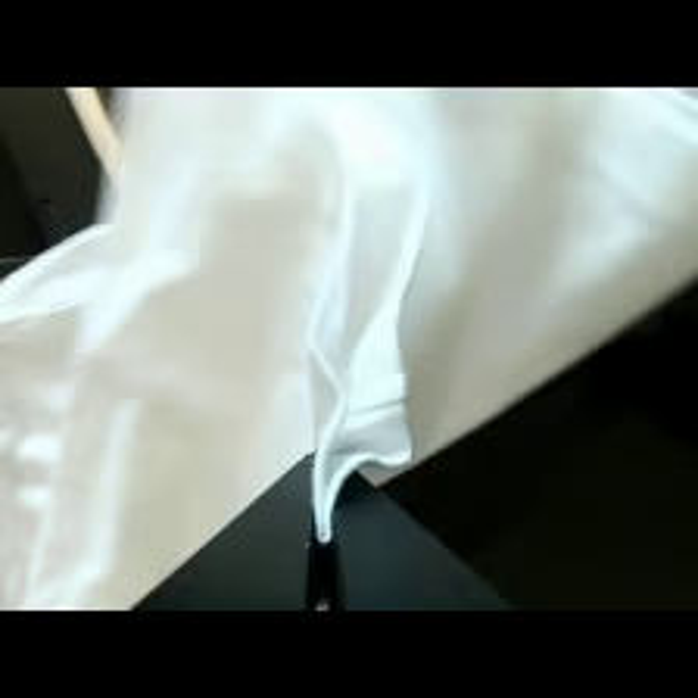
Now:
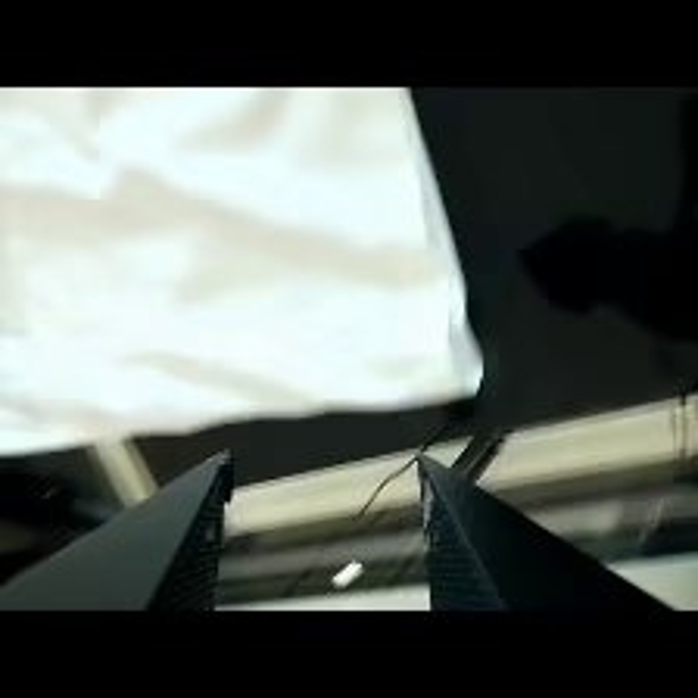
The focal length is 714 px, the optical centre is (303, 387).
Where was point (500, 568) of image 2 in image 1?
on the gripper
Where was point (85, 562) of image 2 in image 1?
on the gripper
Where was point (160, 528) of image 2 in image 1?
on the gripper
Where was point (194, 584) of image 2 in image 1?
on the gripper
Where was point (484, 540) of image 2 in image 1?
on the gripper
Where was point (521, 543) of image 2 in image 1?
on the gripper
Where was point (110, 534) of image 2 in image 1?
on the gripper
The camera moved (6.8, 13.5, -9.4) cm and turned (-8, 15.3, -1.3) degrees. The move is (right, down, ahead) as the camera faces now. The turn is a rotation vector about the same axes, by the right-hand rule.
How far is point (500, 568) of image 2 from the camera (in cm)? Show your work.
Same point in image 1: it moves with the camera, so can't triangulate
Estimated depth ~ 11.3 cm
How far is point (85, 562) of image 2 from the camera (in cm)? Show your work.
Same point in image 1: it moves with the camera, so can't triangulate
Estimated depth ~ 11.1 cm
